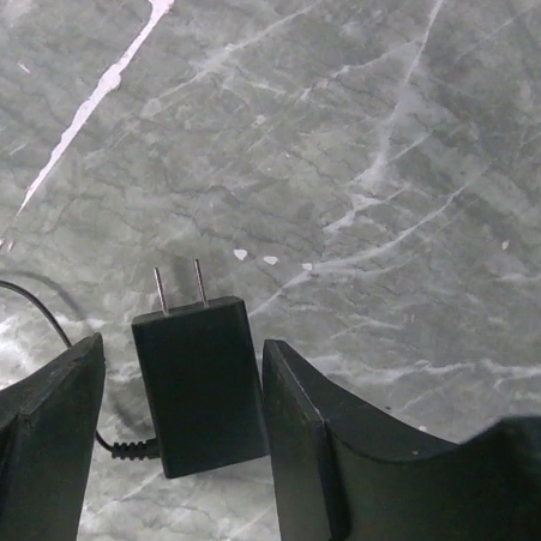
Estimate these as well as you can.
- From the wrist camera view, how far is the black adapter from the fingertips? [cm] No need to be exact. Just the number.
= 1
